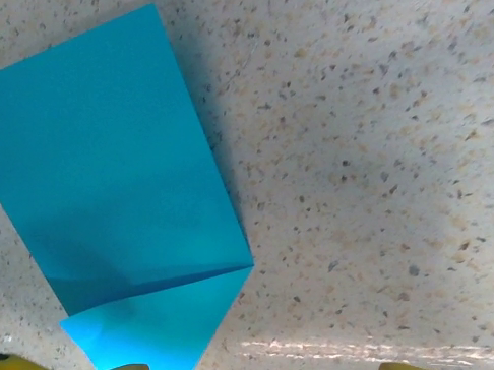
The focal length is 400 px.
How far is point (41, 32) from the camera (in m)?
0.202
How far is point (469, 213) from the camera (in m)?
0.126
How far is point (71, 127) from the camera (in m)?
0.156
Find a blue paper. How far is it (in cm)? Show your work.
Location: (83, 135)
Edge pixels: (46, 51), (194, 364)
Apparent span = sqrt((194 - 46)^2 + (364 - 51)^2) = 346 px
Actual span ≈ 14.4 cm
Distance from the camera = focal length * actual span / apparent span = 400 * 14.4 / 346 = 16.6 cm
